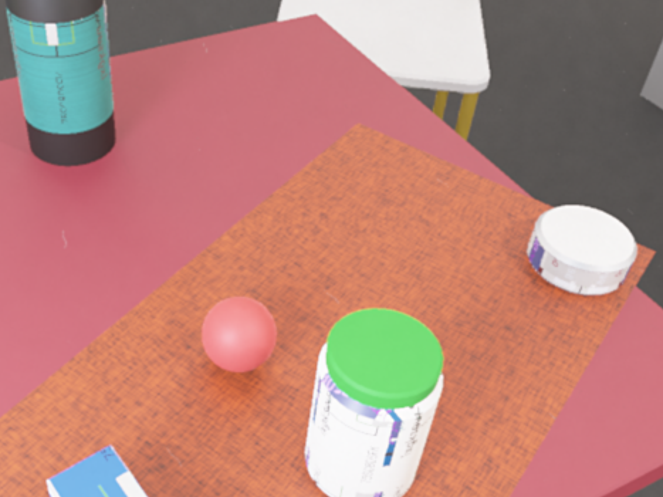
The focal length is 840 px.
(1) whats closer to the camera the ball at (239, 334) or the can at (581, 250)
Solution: The ball.
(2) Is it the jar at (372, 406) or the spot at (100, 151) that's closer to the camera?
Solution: The jar at (372, 406).
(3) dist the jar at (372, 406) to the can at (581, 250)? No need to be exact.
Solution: 317 mm.
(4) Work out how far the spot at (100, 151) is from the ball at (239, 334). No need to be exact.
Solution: 308 mm.
